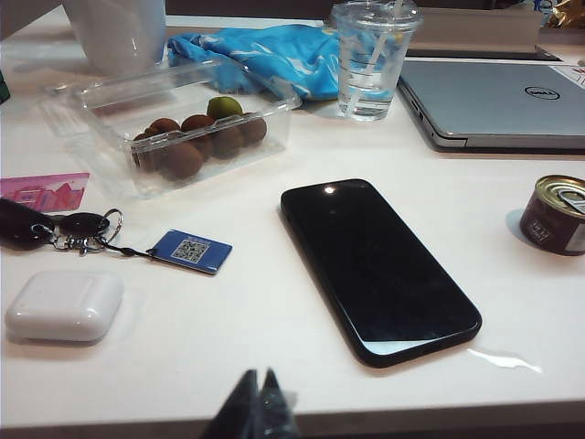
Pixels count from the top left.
Camera-to-point (26, 175) range? [mm] Leave out the unit.
Answer: 361
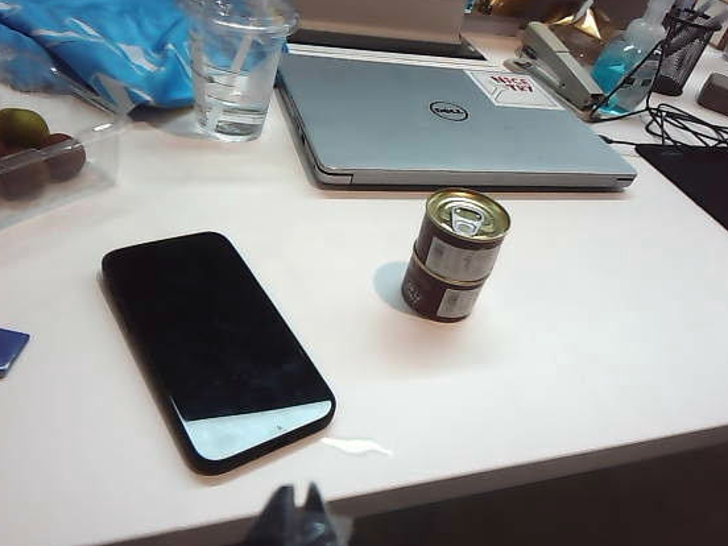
Camera-to-grey stapler at (557, 71) range? [mm] Leave out the unit.
Answer: 748
